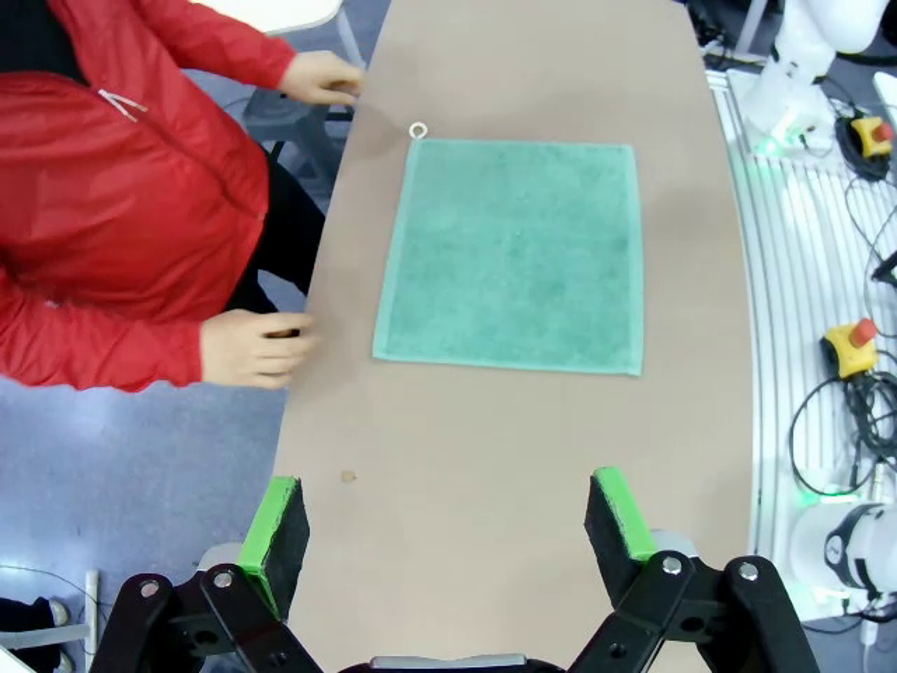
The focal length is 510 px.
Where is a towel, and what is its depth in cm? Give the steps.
Pixel: (520, 254)
Edge pixels: (388, 248), (643, 261)
Span in the image = √((643 - 388)² + (261 - 248)²) = 255 px
Real span ≈ 34.4 cm
Depth = focal length · real span / span in the image = 510 · 34.4 / 255 = 68.8 cm
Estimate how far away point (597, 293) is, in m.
0.627
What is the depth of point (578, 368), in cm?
60.3
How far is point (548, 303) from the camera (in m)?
0.632
